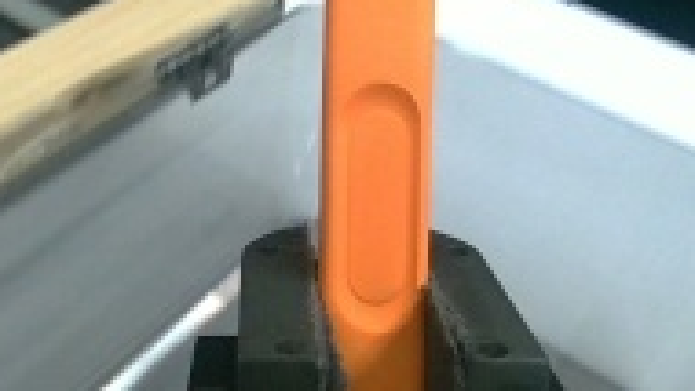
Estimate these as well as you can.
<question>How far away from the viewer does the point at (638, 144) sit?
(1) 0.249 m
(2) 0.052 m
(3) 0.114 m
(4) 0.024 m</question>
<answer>(1)</answer>
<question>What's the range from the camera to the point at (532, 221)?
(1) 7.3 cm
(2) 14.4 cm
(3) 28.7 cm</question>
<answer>(3)</answer>
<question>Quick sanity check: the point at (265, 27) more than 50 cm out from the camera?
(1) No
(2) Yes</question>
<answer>(1)</answer>
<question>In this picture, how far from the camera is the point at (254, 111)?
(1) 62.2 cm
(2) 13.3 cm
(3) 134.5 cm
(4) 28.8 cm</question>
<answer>(4)</answer>
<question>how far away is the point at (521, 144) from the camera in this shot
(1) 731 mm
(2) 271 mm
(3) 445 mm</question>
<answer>(2)</answer>
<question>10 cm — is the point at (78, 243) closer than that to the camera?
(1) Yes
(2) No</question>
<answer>(2)</answer>
